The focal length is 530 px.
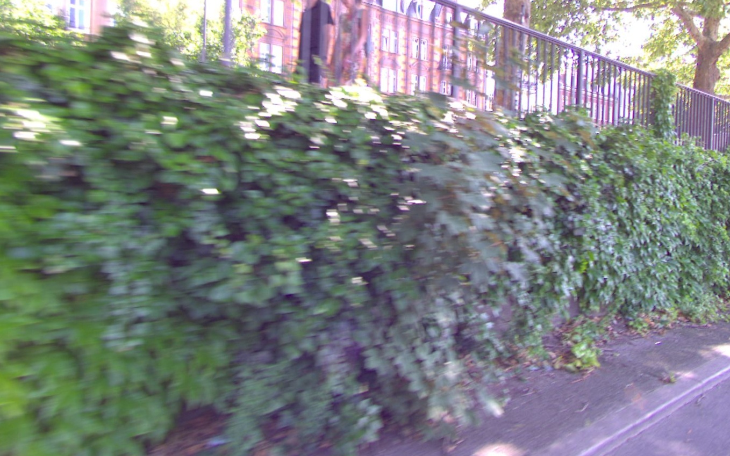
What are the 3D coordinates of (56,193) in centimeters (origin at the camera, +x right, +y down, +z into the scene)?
(-130, -14, 226)

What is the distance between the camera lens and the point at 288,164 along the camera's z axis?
2.64 m

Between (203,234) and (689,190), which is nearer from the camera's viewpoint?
(203,234)

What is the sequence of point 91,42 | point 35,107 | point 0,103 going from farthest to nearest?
point 91,42
point 35,107
point 0,103

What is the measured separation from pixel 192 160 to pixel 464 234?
1727mm

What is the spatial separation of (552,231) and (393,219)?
78.1 inches

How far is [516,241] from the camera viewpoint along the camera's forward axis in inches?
160

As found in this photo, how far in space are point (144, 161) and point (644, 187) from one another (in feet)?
17.3

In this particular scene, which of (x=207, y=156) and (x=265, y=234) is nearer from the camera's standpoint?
(x=207, y=156)

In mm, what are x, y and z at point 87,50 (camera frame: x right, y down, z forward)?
(-1275, -785, 2419)

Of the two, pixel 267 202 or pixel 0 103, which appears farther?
pixel 267 202

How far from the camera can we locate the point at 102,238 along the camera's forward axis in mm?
2058

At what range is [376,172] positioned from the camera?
3002mm

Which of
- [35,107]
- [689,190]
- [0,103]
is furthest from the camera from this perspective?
[689,190]

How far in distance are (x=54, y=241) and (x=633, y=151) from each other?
170 inches

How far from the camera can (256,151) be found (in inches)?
102

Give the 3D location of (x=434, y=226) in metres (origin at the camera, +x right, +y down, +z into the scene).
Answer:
(0.36, -0.01, 2.82)

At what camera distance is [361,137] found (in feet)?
9.43

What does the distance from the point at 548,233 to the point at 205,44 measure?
2.82 m

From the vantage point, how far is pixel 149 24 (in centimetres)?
251

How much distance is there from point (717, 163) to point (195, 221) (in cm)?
698

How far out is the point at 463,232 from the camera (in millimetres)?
3267

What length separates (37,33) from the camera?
2.29 meters
